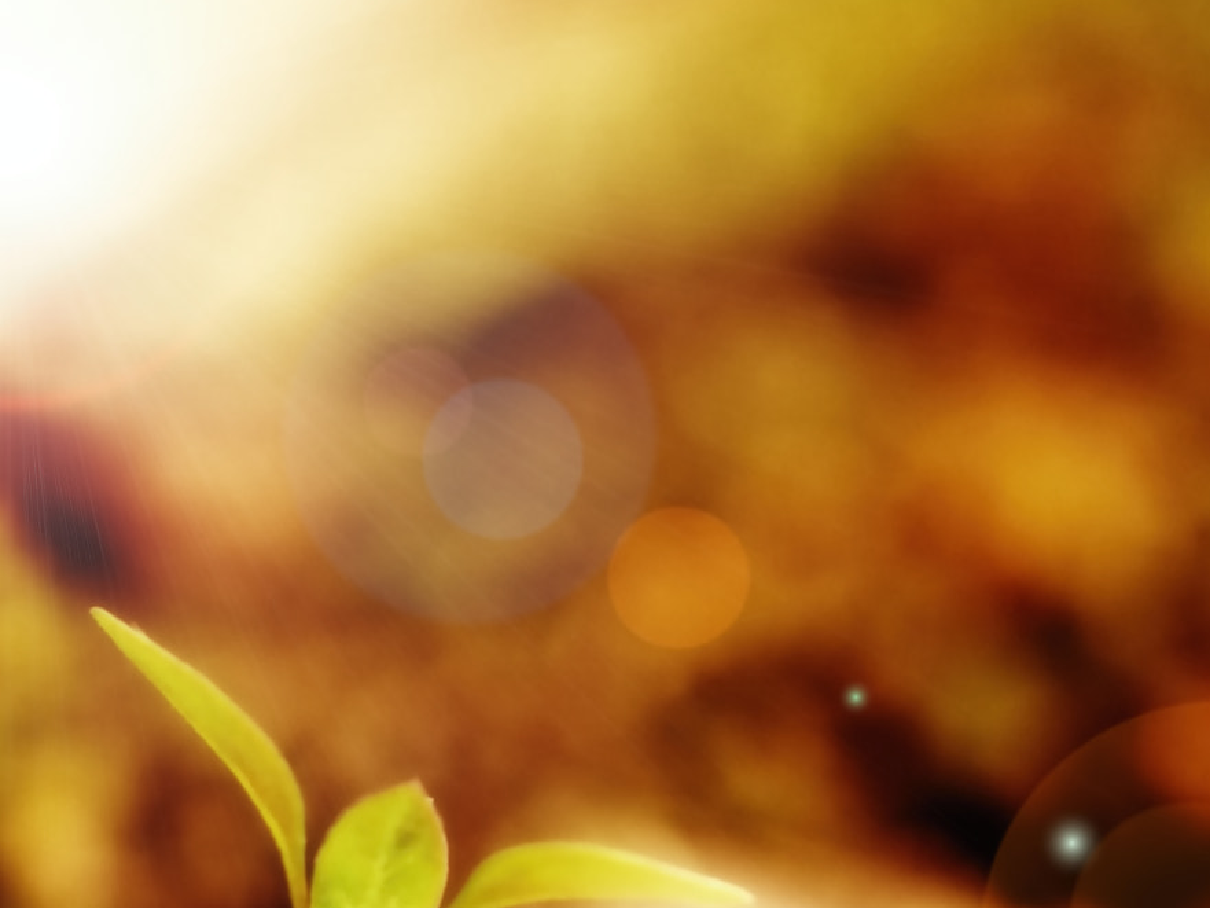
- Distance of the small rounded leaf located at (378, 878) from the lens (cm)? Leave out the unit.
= 9.3
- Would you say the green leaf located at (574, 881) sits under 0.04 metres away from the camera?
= no
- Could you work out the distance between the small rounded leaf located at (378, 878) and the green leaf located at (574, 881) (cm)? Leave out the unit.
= 1.0
